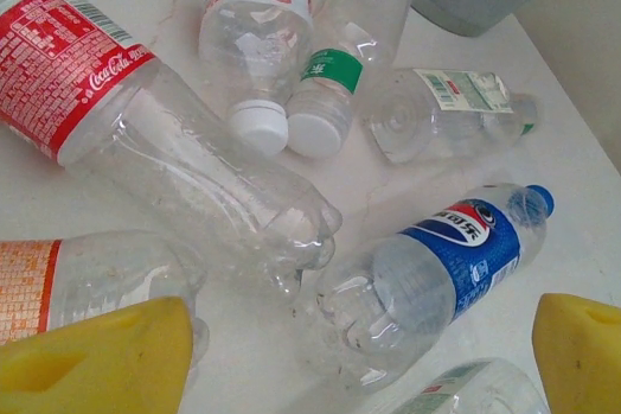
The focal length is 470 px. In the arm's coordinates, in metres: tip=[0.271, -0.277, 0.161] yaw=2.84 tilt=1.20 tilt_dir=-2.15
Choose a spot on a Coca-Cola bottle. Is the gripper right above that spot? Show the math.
Coca-Cola bottle: pixel (153, 116)
Where the gripper would land: (156, 411)
Error right in the picture ≈ -0.042 m
Error up in the picture ≈ 0.098 m
Picture right, in the arm's axes = (cos(yaw), sin(yaw)) = (cos(2.84), sin(2.84)) = (-0.955, 0.297)
Picture up, in the arm's axes = (-sin(yaw), cos(yaw)) = (-0.297, -0.955)
Move = error right × picture right + error up × picture up = -0.042 × (-0.955, 0.297) + 0.098 × (-0.297, -0.955) = (0.011, -0.106) m
New position = tip + move = (0.271, -0.277) + (0.011, -0.106) = (0.282, -0.383) m
Distance to move = √(0.011² + (-0.106)²) = 0.107 m
Lined up (within 0.02 m)? 0.107 ≥ 0.02, so no
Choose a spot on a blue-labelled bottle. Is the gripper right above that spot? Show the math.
Blue-labelled bottle: pixel (449, 259)
Where the gripper would land: (156, 411)
Error right in the picture ≈ 0.116 m
Error up in the picture ≈ 0.074 m
Picture right, in the arm's axes = (cos(yaw), sin(yaw)) = (cos(2.84), sin(2.84)) = (-0.955, 0.297)
Picture up, in the arm's axes = (-sin(yaw), cos(yaw)) = (-0.297, -0.955)
Move = error right × picture right + error up × picture up = 0.116 × (-0.955, 0.297) + 0.074 × (-0.297, -0.955) = (-0.133, -0.036) m
New position = tip + move = (0.271, -0.277) + (-0.133, -0.036) = (0.138, -0.313) m
Distance to move = √((-0.133)² + (-0.036)²) = 0.138 m
Lined up (within 0.02 m)? 0.138 ≥ 0.02, so no
